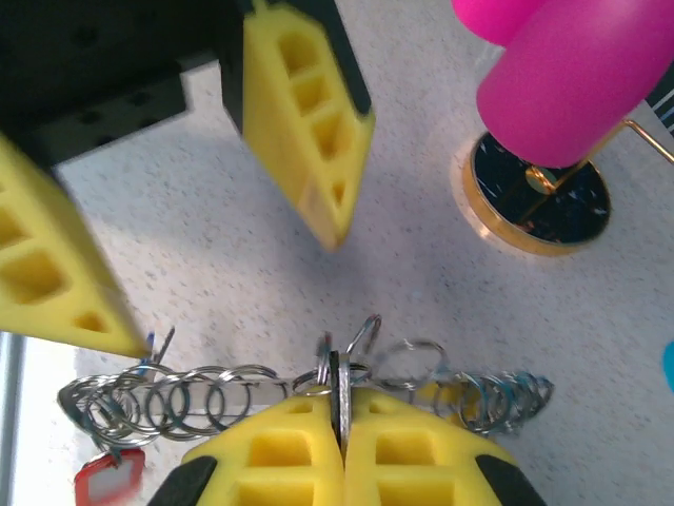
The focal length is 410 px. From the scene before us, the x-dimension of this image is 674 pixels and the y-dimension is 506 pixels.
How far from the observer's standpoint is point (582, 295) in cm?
38.9

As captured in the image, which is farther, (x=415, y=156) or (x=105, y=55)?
(x=415, y=156)

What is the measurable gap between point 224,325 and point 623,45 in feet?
0.985

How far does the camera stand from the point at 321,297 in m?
0.342

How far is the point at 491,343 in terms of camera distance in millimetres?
350

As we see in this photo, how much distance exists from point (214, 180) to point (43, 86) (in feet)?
0.887

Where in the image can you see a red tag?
[100, 480]

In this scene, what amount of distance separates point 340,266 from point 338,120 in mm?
249

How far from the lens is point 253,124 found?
0.132 meters

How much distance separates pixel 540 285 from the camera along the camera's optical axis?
0.386 metres

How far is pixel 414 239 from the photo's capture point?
384 mm

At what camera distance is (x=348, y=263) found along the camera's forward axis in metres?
0.361

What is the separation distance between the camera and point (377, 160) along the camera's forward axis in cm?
42.0

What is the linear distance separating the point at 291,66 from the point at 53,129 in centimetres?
7.3

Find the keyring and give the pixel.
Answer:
(200,403)

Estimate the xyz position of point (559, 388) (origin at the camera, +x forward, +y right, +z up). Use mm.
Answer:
(342, 185, -110)

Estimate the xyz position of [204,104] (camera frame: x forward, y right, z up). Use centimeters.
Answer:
(41.5, -13.5, 15.4)

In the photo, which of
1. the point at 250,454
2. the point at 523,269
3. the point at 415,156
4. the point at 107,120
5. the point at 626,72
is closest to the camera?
the point at 250,454

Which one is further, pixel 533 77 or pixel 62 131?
pixel 533 77
